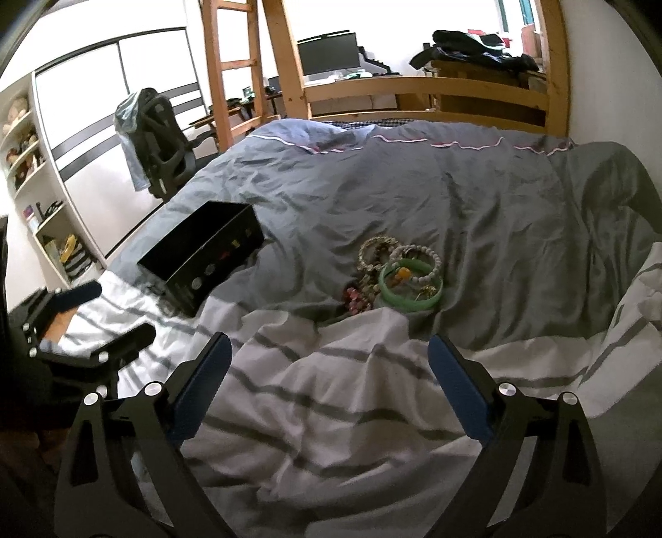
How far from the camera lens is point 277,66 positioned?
2.596 ft

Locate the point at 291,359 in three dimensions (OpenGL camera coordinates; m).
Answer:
(-0.039, -0.089, -0.238)

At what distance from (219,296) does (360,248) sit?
0.191 metres

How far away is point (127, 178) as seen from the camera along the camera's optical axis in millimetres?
1593

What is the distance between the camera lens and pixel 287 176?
54.0cm

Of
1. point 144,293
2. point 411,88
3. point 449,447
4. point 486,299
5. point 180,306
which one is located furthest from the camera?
point 411,88

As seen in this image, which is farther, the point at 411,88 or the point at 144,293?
the point at 411,88

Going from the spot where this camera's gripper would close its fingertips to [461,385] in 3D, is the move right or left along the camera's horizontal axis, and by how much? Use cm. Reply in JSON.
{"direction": "right", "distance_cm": 4.6}

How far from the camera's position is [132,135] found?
100.1 cm

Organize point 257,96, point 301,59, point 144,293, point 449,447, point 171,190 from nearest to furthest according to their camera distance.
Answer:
point 449,447 < point 144,293 < point 257,96 < point 171,190 < point 301,59

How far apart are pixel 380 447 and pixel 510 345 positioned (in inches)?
5.94

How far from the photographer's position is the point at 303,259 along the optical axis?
0.334 metres

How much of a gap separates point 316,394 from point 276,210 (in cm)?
33.7

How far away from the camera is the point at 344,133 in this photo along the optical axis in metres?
0.644

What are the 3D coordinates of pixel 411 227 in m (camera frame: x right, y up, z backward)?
(0.112, 0.057, -0.344)

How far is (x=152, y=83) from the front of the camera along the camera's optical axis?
1478 millimetres

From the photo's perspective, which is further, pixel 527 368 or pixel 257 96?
pixel 257 96

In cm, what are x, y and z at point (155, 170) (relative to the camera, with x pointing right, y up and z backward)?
(-109.7, 60.7, -123.7)

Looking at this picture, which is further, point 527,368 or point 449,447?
point 527,368

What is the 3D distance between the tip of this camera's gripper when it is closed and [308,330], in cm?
13.6

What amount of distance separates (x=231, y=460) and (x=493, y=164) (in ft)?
1.984

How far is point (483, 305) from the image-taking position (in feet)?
0.766

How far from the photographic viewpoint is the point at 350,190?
0.438 metres

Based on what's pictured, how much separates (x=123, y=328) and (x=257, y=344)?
245 millimetres

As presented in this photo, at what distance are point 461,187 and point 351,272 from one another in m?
0.264

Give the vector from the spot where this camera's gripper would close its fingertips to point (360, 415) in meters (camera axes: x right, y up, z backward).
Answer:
(0.021, -0.073, -0.038)

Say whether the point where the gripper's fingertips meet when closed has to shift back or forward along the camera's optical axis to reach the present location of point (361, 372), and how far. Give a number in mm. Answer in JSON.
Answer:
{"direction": "forward", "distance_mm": 65}
